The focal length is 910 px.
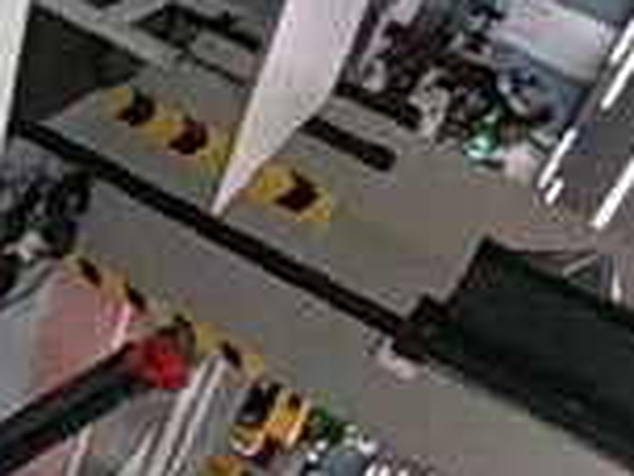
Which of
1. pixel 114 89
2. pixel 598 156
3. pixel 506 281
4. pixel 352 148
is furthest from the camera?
pixel 598 156

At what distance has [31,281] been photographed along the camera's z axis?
2.87m

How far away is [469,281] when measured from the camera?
1884mm

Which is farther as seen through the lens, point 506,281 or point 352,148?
point 352,148

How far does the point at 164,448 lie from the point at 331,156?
5414mm

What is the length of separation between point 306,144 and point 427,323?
1062 millimetres

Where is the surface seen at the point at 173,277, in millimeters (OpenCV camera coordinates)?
(-473, 125, 2968)

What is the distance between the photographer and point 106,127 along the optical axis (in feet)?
9.09

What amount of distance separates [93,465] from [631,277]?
3.77 meters

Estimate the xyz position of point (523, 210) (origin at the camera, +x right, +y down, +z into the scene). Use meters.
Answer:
(0.680, -0.096, 3.036)

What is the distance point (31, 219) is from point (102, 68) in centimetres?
49.2

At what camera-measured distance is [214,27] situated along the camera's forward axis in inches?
116.82

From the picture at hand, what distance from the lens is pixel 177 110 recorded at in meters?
2.75

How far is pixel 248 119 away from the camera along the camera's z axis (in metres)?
1.36

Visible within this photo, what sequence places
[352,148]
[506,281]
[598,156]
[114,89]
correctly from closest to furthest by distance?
[506,281], [352,148], [114,89], [598,156]

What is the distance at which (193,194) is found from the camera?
2.75 m

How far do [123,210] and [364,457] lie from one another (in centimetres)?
1049.6

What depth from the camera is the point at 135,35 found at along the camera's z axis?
61.35 inches

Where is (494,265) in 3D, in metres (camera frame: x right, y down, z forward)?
(0.358, 0.051, 1.877)

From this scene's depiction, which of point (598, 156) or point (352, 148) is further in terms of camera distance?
point (598, 156)

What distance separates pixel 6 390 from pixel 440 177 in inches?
76.76

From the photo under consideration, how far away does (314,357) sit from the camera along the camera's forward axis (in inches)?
114.73
